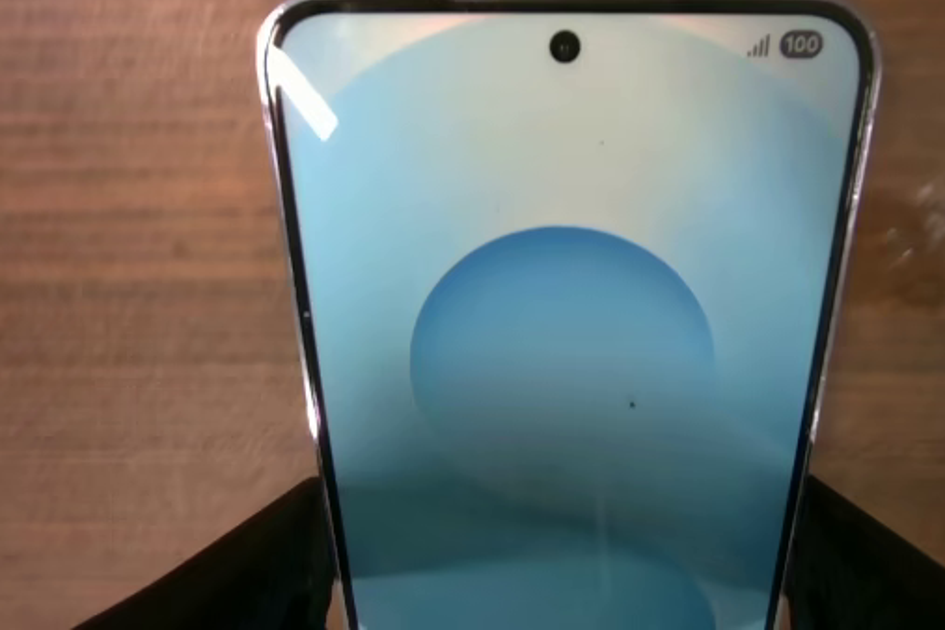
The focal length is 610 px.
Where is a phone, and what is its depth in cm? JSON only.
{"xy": [569, 161], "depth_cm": 7.4}
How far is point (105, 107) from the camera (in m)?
0.084
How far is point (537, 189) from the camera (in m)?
0.076
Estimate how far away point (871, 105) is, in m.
0.079
